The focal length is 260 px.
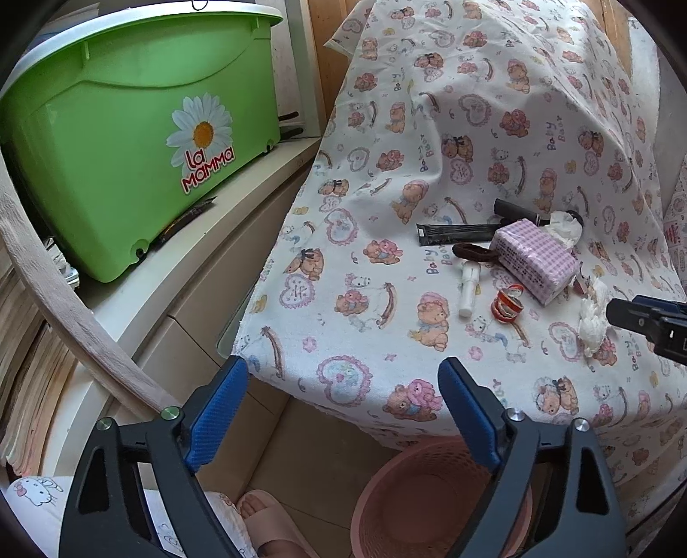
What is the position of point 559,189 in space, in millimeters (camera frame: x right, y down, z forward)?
(232, -103, 196)

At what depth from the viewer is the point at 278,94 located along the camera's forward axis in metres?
0.438

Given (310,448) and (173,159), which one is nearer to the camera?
(173,159)

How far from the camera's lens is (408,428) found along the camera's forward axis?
0.147 meters

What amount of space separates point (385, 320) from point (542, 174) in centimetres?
22.5

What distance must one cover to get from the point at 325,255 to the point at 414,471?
0.458 meters

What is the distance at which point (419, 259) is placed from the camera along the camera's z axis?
21.6 centimetres

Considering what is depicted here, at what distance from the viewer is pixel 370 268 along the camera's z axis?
0.213m

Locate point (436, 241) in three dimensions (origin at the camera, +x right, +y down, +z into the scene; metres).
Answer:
(0.085, -0.040, 0.225)

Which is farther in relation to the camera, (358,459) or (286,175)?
(358,459)

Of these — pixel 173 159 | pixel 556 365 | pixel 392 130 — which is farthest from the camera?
pixel 392 130

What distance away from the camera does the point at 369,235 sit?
0.758ft

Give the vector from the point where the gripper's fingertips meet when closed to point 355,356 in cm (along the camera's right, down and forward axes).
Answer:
(0.9, 0.9, 3.0)

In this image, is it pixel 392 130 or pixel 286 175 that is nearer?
pixel 392 130

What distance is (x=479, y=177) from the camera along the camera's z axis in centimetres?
23.1

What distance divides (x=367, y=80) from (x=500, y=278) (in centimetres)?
29.5

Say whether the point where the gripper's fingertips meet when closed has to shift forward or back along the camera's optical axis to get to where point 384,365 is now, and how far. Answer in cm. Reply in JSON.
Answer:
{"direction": "forward", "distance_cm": 2.4}

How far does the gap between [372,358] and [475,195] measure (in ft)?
0.651

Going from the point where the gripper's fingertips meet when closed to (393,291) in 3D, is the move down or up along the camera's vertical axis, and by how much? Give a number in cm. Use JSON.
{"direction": "up", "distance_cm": 3.1}

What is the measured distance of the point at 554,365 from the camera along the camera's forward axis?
0.131 metres

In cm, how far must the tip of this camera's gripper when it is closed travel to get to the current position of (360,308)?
6.2

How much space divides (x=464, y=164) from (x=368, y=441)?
20.44 inches

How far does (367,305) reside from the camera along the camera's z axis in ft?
0.617

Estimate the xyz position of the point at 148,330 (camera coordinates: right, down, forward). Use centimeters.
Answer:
(-18.1, 4.1, 19.7)

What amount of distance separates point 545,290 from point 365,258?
5.96 inches

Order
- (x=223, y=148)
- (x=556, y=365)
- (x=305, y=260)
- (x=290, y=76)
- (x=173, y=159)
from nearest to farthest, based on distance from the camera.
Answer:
(x=556, y=365), (x=305, y=260), (x=173, y=159), (x=223, y=148), (x=290, y=76)

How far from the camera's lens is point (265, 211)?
348mm
